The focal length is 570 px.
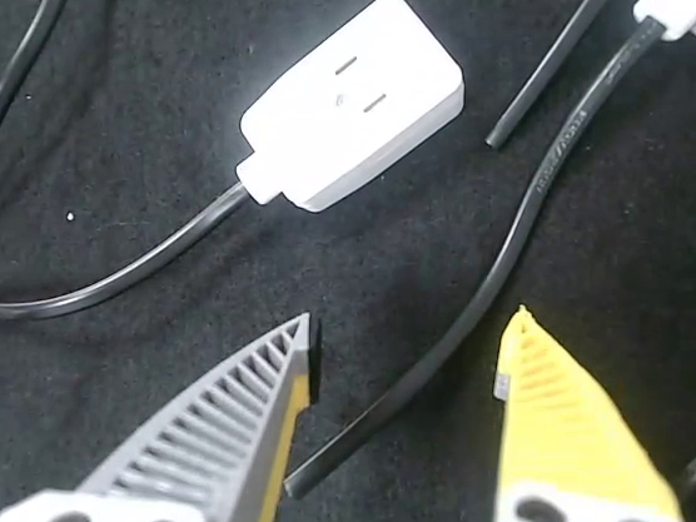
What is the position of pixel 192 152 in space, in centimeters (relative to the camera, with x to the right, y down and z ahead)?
(-4.5, -3.1, 16.2)

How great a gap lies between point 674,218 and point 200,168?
0.121m

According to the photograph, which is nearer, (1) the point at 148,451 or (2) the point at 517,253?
(1) the point at 148,451

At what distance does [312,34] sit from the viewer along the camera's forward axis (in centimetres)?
15.7

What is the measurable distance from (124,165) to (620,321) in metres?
0.139

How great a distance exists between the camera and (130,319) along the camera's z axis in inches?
6.33

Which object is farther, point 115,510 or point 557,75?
point 557,75

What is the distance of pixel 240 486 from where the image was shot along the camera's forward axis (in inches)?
3.11

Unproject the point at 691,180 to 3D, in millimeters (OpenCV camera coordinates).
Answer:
(78, -18, 129)

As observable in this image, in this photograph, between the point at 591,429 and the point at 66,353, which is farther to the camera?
the point at 66,353

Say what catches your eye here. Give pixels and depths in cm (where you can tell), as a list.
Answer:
- black cord (485, 289)
- white socket (351, 102): 13.1 cm

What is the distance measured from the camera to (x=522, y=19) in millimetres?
142

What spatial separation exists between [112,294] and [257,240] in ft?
0.150

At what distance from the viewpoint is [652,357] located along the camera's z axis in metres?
0.127

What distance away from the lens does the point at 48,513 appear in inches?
2.76

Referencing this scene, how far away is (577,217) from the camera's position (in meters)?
0.134

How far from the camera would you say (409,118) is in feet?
0.424

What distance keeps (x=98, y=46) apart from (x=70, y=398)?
0.106 metres
